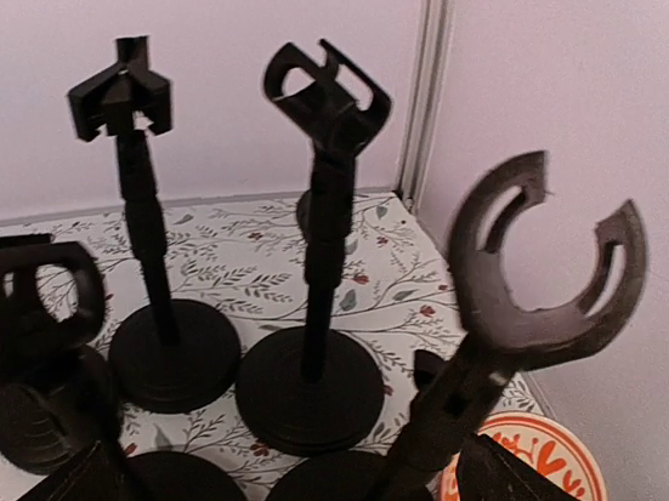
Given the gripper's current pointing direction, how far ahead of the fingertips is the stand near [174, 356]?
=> around 18.0 centimeters
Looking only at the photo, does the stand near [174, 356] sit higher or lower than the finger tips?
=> higher
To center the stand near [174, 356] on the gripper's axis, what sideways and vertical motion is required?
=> left 8.3 centimeters and down 10.9 centimeters
